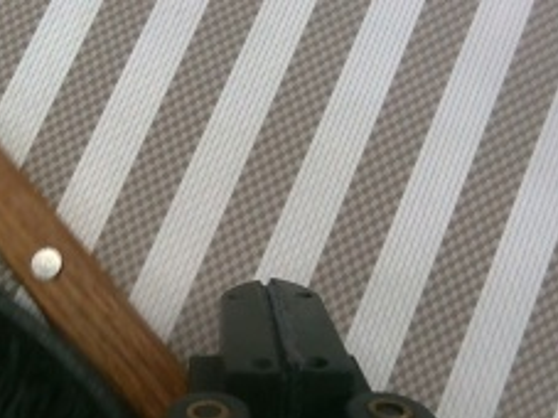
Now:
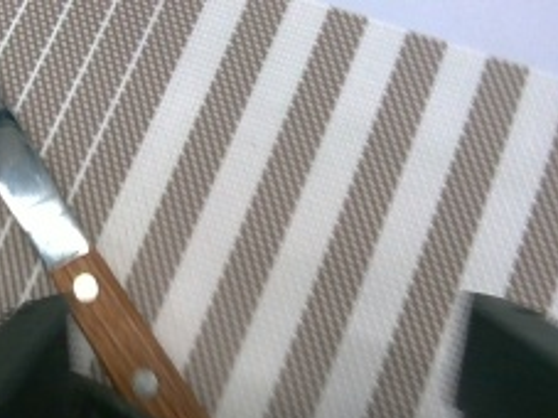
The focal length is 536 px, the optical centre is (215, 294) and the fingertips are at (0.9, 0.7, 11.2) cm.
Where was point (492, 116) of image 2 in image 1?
out of view
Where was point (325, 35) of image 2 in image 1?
out of view
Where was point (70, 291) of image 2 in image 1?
out of view
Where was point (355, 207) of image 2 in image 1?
[294, 88]
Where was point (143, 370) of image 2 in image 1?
[44, 248]
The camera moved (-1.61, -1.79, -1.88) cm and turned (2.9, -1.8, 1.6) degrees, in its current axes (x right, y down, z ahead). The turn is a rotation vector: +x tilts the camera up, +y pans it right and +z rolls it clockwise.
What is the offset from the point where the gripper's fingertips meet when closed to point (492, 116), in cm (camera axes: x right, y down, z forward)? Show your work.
In image 1: out of view, so can't triangulate
Depth: about 14.1 cm
Right of the camera = (x - centre x) * depth / focal length = (492 - 215) * 14.1 / 536 = 7.3 cm
Down from the camera = (y - centre y) * depth / focal length = (116 - 294) * 14.1 / 536 = -4.7 cm
Offset = (right, down, depth) - fingertips = (7.3, -4.7, 14.1) - (0.9, 0.7, 11.2) = (6.4, -5.4, 2.9) cm
Between the fingers? no
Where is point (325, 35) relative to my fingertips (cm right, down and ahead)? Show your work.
In image 1: out of view, so can't triangulate
Depth: about 14.8 cm
Right of the camera = (x - centre x) * depth / focal length = (325 - 215) * 14.8 / 536 = 3.0 cm
Down from the camera = (y - centre y) * depth / focal length = (35 - 294) * 14.8 / 536 = -7.2 cm
Offset = (right, down, depth) - fingertips = (3.0, -7.2, 14.8) - (0.9, 0.7, 11.2) = (2.1, -7.9, 3.6) cm
Between the fingers? no
